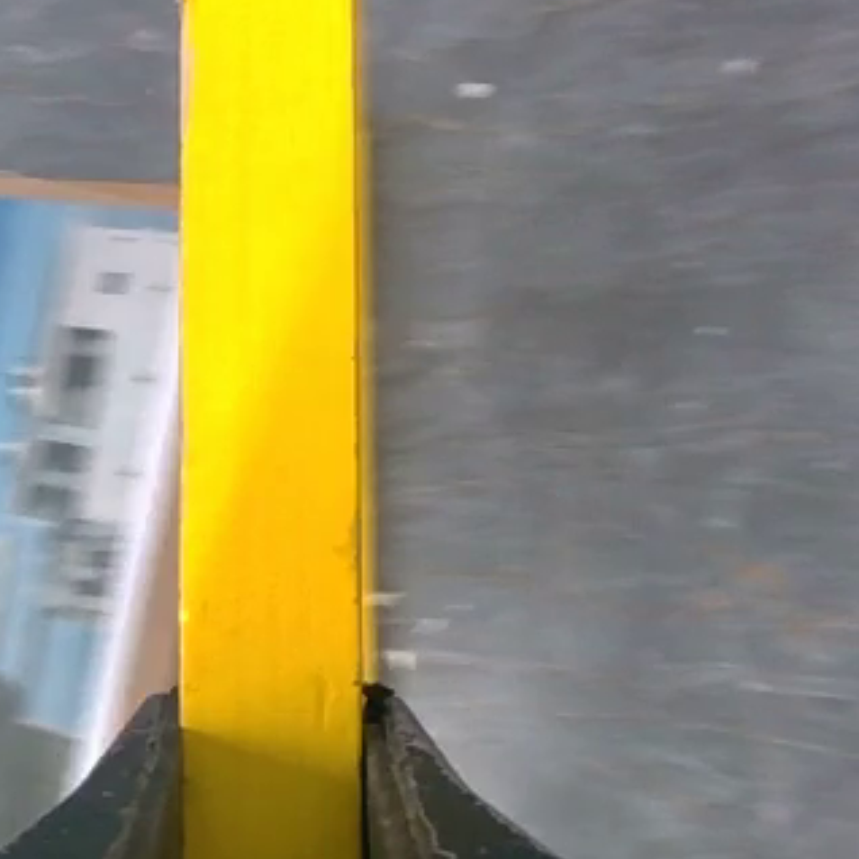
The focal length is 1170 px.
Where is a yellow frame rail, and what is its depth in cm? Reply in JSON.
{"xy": [276, 395], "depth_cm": 12.7}
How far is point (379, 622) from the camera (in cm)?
45.9
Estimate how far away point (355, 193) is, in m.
0.129
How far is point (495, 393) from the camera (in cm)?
44.6
